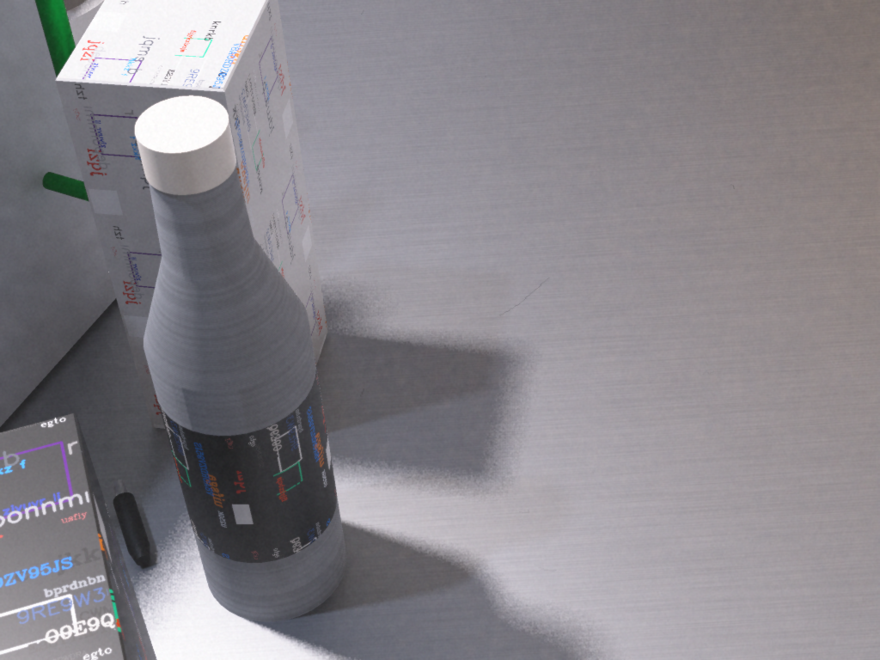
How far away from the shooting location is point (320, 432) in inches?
22.95

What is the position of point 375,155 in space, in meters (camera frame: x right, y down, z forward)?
(-0.035, -0.097, 0.847)

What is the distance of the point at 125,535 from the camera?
656 mm

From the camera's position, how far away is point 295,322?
21.40 inches

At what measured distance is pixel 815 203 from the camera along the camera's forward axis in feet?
2.617

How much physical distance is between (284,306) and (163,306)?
4.2 cm

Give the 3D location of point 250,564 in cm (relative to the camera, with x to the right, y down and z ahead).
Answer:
(-7.4, 9.2, 60.2)

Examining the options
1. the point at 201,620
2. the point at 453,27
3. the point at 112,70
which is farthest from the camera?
the point at 453,27

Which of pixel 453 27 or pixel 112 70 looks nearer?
pixel 112 70

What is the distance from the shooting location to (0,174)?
66.2cm

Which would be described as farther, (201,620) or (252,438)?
(201,620)

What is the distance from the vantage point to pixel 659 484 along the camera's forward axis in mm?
670

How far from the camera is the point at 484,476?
0.678 meters

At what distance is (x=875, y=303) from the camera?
742mm

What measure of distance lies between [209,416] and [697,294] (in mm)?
300

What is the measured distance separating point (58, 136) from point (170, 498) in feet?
0.560

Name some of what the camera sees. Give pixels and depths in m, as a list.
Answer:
- bottle (235, 378): 0.531 m

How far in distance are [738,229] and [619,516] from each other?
7.85 inches
